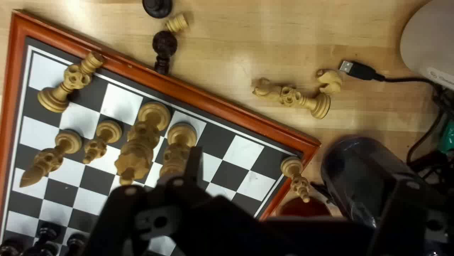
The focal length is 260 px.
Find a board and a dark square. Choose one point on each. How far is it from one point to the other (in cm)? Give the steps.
Board: at (246, 144), depth ≈ 32.5 cm
Dark square: at (231, 173), depth ≈ 34.3 cm
Gap in the image plane ≈ 4.4 cm
Depth gap = 34.3 − 32.5 = 1.8 cm
Distance = √(gap in the image plane² + depth gap²) = √(4.4² + 1.8²) = 4.8 cm
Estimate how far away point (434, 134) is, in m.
0.348
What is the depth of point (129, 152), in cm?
21.2
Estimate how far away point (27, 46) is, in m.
0.270
